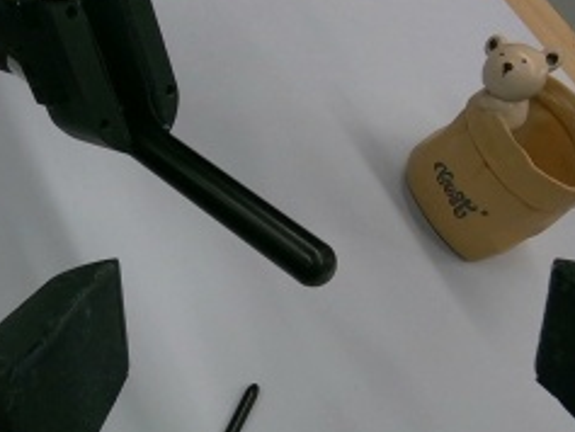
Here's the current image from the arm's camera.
How far should the jaws open to grab the black handle at (280, 239) (m)? Roughly is fine. 0.01
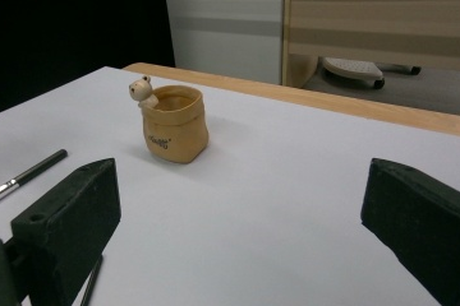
How far should the jaws open to grab the tan bag-shaped pot at (175, 130) (m)? Roughly is fine. 0.08
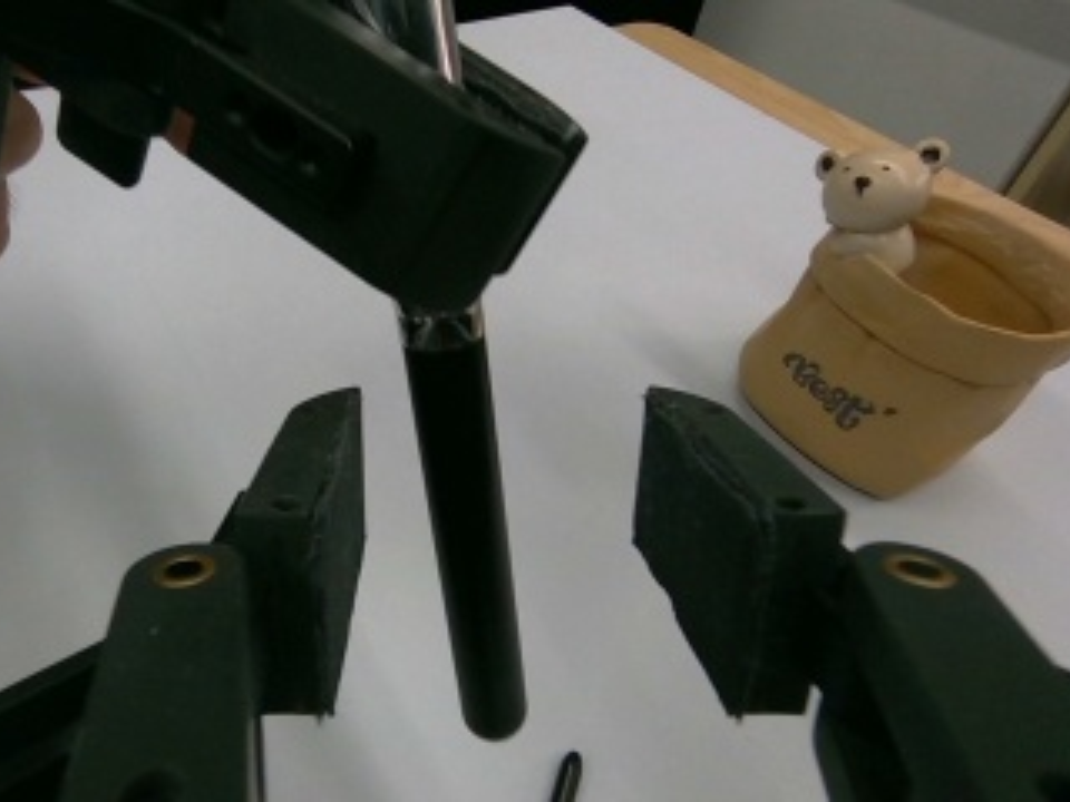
How far should the jaws open to grab the tan sack-shaped pot at (897, 362) (m)? Roughly is fine. 0.10
